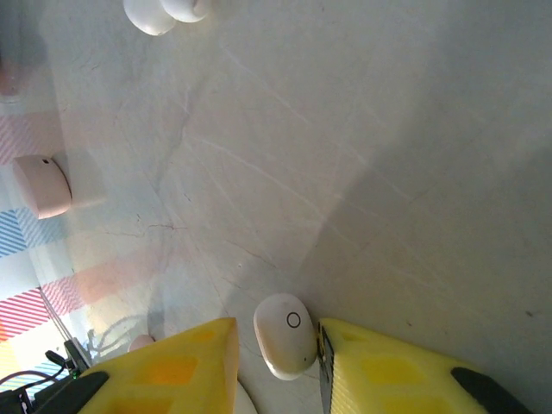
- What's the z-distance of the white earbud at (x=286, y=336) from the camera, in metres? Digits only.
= 0.089
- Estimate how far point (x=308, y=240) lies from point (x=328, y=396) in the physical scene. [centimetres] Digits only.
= 3.6
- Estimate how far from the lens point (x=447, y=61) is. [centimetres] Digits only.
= 5.3
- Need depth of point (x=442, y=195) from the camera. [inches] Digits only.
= 2.4
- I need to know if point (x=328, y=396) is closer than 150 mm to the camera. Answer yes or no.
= yes
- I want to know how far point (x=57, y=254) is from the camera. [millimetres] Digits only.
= 394
